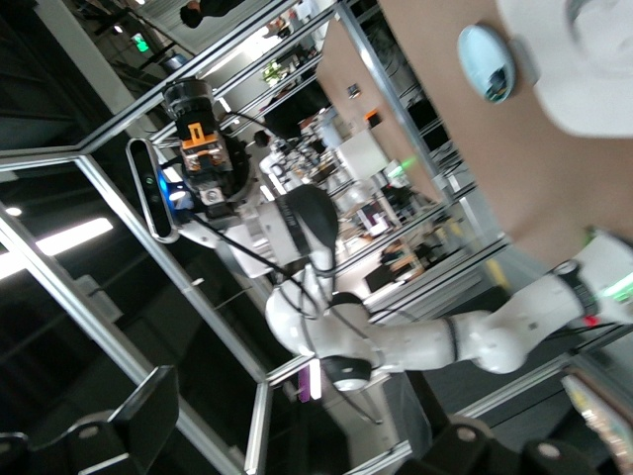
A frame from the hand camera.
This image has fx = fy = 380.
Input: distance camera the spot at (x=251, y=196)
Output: Maybe 18.4in.
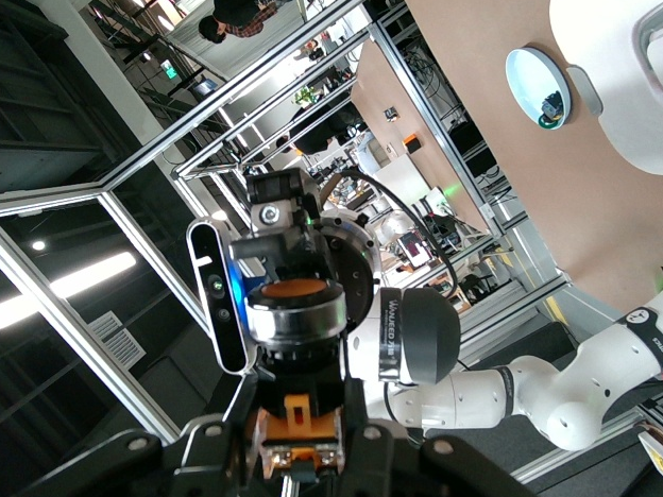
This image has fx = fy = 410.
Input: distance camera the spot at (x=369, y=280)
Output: Maybe 11.3in.
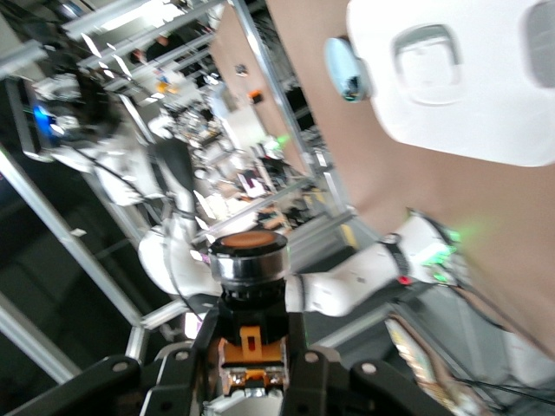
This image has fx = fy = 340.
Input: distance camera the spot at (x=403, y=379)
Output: Maybe 4.1in.
